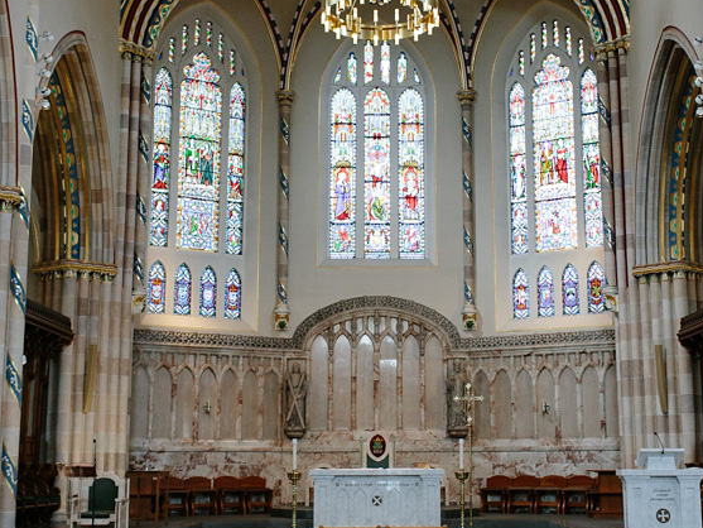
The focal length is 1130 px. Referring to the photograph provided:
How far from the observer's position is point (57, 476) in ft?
70.6

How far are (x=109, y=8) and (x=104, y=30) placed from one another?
2.27 ft

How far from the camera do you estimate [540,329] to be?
87.8ft

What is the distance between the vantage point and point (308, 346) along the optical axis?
27222 millimetres

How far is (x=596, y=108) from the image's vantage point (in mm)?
27064

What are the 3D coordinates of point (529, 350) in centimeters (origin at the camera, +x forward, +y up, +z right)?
(2640, -202, 416)

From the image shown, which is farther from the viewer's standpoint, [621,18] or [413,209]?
[413,209]

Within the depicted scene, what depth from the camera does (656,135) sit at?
22494 millimetres

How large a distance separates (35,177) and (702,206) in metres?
13.6

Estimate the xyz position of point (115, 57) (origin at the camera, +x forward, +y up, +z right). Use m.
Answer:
(23.41, 4.24, -4.84)

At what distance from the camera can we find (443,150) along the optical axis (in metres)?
28.7

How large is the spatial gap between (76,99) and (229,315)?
24.6 feet

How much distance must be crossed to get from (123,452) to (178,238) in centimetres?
628

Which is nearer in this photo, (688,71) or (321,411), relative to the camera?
(688,71)

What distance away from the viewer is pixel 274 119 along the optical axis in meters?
28.8

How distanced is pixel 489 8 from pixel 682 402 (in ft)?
38.7

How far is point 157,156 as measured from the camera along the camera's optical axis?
27135 millimetres

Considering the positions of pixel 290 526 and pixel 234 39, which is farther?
pixel 234 39

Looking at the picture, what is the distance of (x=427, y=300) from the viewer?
27720 millimetres

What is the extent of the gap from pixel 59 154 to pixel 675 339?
12.7 m

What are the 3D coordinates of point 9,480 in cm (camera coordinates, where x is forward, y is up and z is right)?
(1600, -301, -475)
